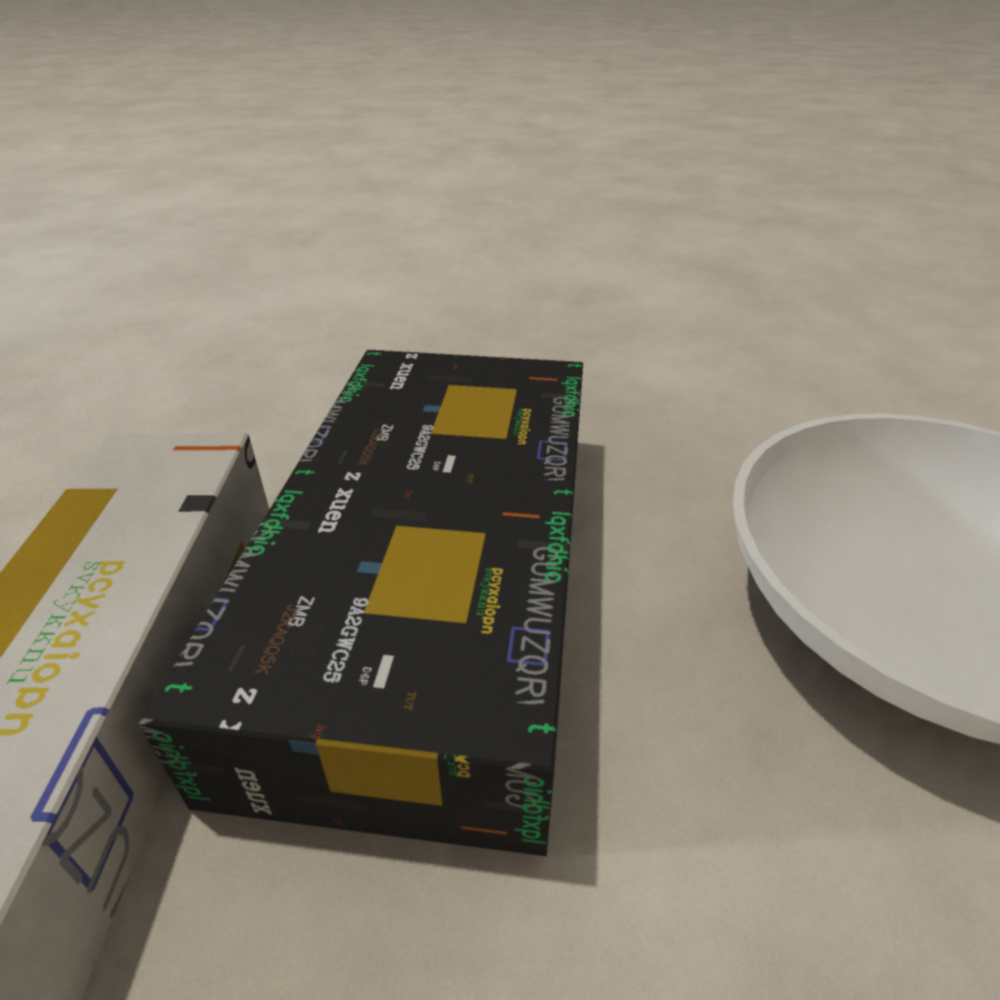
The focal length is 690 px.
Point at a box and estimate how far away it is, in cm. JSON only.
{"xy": [395, 616], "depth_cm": 16.6}
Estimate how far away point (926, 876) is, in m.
0.16
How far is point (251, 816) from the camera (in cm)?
16.5
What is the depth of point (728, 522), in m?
0.25
